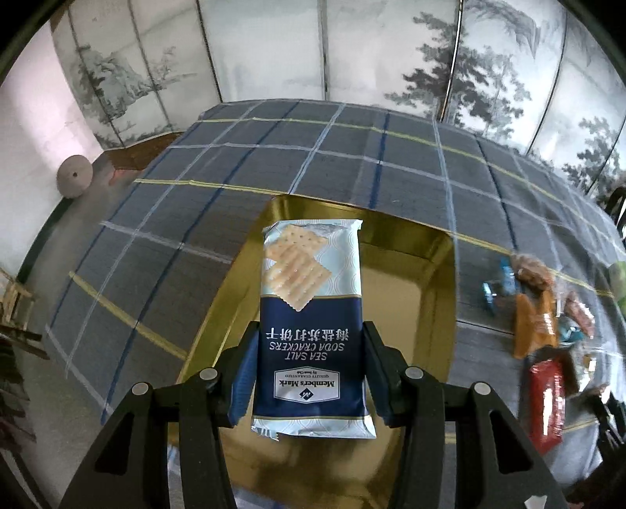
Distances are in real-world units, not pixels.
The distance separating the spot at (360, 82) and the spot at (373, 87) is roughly 53 mm.
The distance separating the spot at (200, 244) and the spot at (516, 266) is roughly 382 mm.
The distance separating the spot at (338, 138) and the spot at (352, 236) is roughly 309 mm.
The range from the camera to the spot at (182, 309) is 220 mm.
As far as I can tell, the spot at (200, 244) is 263 mm from the camera.
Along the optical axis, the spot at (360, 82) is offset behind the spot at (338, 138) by 383 mm.
